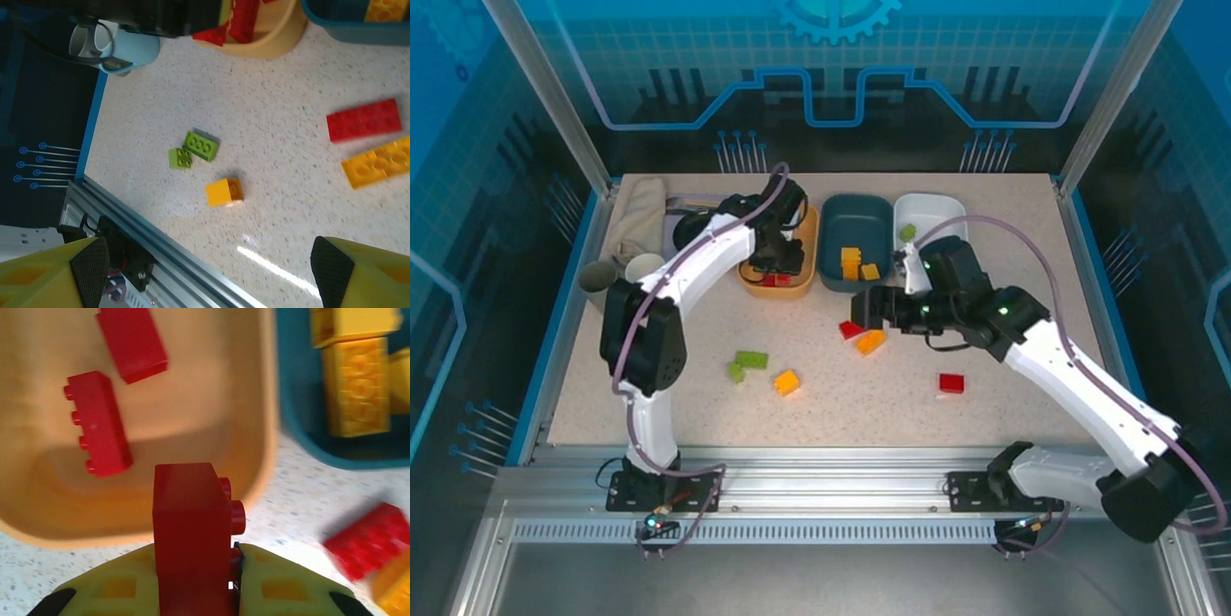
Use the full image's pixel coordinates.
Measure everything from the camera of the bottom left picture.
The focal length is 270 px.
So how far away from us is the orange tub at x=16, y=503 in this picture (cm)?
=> That's 14.8 cm.
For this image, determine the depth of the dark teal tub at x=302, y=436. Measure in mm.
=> Roughly 146 mm.
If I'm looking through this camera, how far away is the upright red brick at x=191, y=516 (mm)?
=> Roughly 60 mm from the viewpoint.
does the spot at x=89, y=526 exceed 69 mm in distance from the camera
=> Yep.
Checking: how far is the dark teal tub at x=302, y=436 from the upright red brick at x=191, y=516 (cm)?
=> Somewhere around 10.5 cm.
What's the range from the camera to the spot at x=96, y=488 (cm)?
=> It's about 19.7 cm away.
